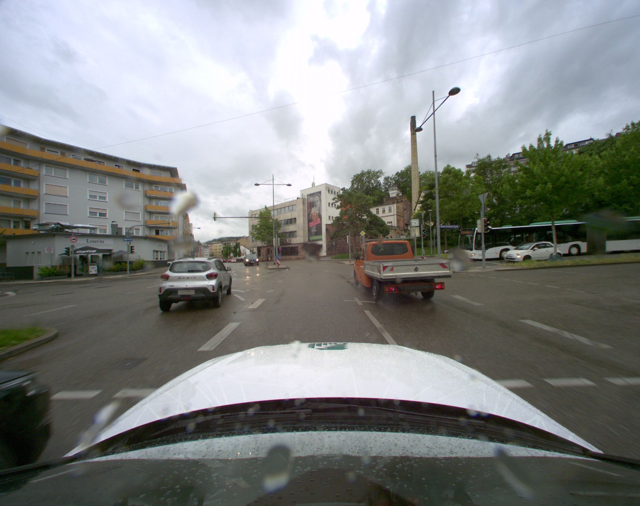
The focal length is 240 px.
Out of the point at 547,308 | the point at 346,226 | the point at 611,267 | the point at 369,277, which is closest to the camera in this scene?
the point at 547,308

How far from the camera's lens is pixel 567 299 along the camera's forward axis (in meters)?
6.79

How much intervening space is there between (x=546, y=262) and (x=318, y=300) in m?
15.6

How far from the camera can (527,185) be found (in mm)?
15957

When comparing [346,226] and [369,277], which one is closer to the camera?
[369,277]

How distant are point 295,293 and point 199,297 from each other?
3.47 meters

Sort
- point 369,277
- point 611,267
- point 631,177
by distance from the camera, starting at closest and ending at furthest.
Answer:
point 369,277
point 611,267
point 631,177

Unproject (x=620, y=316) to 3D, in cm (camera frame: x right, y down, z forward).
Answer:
(628, 137, 508)

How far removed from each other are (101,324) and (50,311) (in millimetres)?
3219

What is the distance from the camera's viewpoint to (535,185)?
1706cm

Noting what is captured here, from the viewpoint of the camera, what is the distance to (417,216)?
142ft

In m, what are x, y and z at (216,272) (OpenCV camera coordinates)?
(-2.98, 0.57, 6.63)

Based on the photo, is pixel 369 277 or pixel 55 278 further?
pixel 55 278

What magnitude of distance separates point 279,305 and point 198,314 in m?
2.12

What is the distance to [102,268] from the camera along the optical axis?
25.5 meters

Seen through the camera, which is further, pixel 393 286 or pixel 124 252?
pixel 124 252

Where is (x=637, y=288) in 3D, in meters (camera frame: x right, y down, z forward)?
(10.13, 1.18, 7.76)

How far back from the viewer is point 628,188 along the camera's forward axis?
1503 centimetres

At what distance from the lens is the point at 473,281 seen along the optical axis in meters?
10.5

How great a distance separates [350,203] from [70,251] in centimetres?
3709

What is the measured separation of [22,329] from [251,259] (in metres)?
27.9

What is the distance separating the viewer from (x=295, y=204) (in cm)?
6090

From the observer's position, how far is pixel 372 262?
24.6 ft
